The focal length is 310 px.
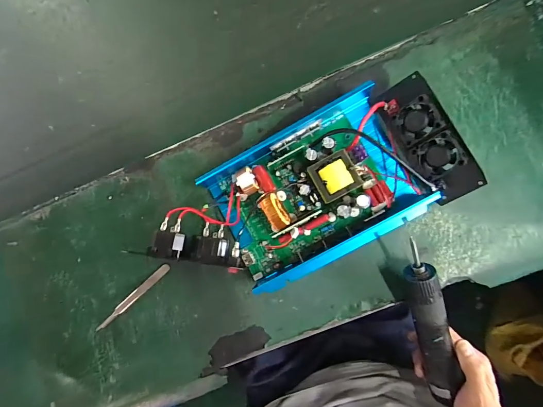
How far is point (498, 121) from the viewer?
347 mm

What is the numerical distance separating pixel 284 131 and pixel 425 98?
147mm

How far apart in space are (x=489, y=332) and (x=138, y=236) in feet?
3.365

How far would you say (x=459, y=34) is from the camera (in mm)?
355

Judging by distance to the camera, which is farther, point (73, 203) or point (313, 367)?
point (313, 367)

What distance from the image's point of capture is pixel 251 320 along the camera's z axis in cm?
37.8

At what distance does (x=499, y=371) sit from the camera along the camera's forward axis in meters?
0.926

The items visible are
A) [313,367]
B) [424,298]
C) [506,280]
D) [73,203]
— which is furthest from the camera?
[313,367]

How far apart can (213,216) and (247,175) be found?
8.2cm

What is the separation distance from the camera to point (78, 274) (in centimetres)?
40.8

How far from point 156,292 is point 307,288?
0.635 ft

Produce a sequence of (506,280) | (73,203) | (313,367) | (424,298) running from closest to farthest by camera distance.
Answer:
(424,298), (506,280), (73,203), (313,367)

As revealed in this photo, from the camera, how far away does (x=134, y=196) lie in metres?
0.405

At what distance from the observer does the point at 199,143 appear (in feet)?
1.296

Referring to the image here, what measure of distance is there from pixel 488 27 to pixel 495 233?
23.4cm

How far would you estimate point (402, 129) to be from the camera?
33.2 centimetres

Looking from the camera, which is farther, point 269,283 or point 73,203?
point 73,203

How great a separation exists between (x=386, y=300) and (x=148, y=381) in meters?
0.315

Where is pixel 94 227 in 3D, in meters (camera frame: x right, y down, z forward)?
(-0.237, 0.033, 0.411)

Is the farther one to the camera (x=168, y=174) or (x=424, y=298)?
(x=168, y=174)

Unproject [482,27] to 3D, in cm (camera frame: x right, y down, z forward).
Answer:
(24.1, -20.1, 35.0)

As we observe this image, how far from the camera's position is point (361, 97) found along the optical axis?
1.155 ft

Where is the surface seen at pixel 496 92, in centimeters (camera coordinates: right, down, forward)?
(25.5, -12.5, 34.8)
